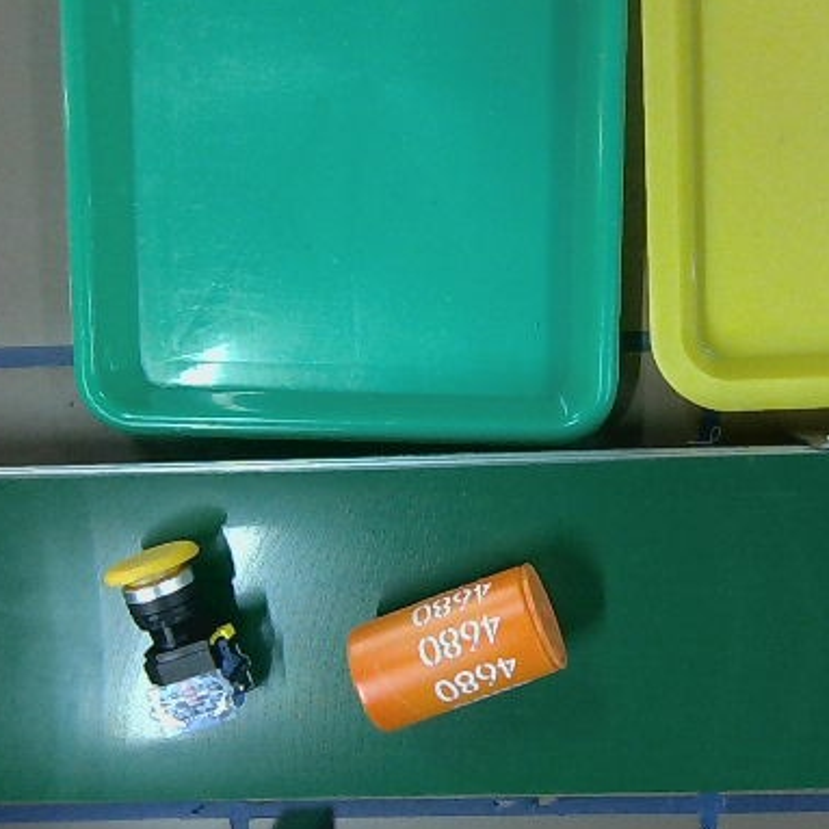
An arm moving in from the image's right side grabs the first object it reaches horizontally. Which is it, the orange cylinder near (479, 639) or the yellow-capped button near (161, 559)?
the orange cylinder
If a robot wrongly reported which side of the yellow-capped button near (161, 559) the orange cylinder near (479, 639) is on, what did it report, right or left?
left
